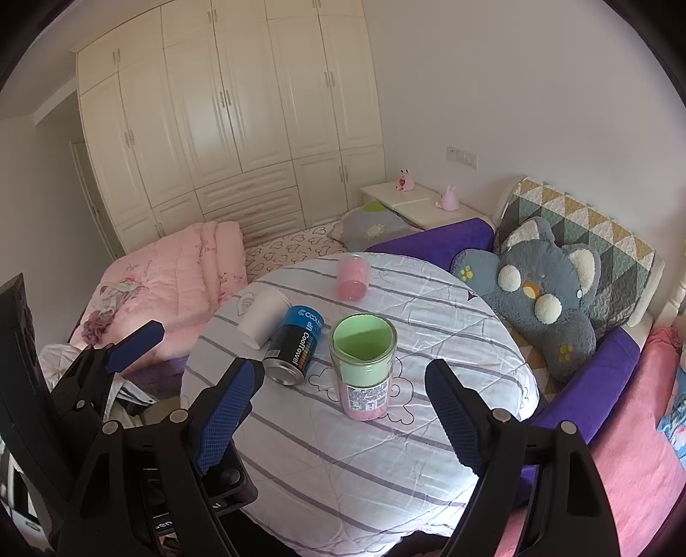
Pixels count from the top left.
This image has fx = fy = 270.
**Question:** From the camera's perspective, is 'to the right of the pink cup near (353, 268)' a wrong description of where the grey plush toy is?
**Answer:** no

**Question:** When the grey plush toy and the pink cup are slid together sideways, which edge of the grey plush toy makes contact, left or right?
**Answer:** left

